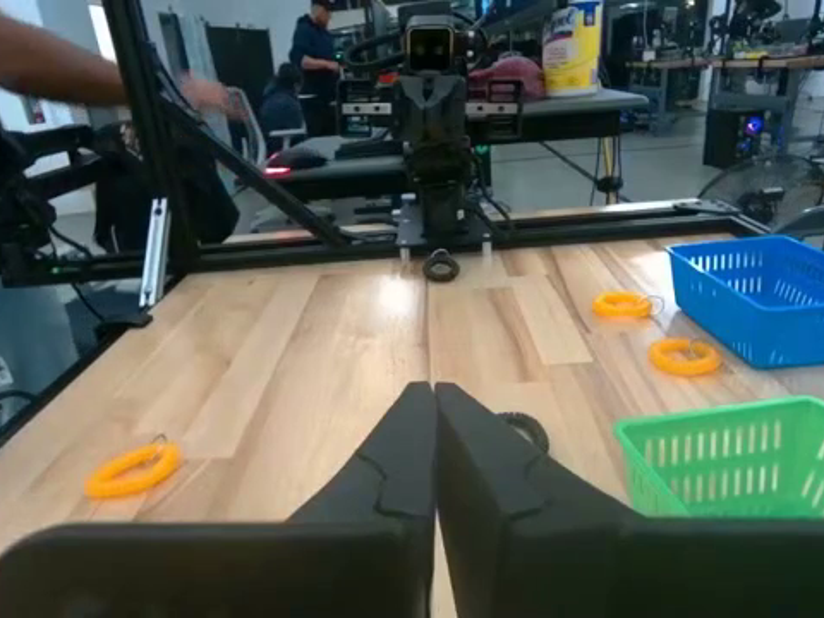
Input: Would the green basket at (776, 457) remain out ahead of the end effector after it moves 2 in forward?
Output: yes
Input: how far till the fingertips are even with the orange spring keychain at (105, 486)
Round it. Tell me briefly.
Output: 8 in forward.
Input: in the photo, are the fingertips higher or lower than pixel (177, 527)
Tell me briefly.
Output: In the photo, the fingertips appear higher than pixel (177, 527).
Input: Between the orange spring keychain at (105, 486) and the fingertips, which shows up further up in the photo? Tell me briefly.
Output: In the photo, the fingertips appear further up.
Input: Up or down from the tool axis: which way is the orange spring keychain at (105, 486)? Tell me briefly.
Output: It's down in the gripper's frame.
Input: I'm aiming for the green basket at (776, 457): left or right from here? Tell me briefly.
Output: That's right.
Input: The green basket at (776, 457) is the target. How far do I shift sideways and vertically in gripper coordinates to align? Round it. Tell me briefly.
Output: The gripper should go 8 in right and 5 in down.
